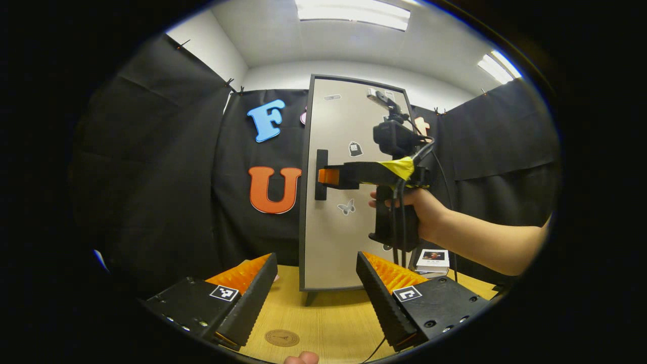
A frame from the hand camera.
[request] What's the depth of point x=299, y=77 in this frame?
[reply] It's about 127.1 cm away.
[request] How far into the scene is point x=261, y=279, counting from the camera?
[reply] Depth: 9.8 cm.
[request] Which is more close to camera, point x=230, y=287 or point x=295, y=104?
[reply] Going with point x=230, y=287.
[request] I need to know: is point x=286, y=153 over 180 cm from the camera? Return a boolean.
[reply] False
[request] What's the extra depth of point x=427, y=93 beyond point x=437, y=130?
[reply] by 18.7 cm
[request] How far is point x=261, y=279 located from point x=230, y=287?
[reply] roughly 2.8 cm
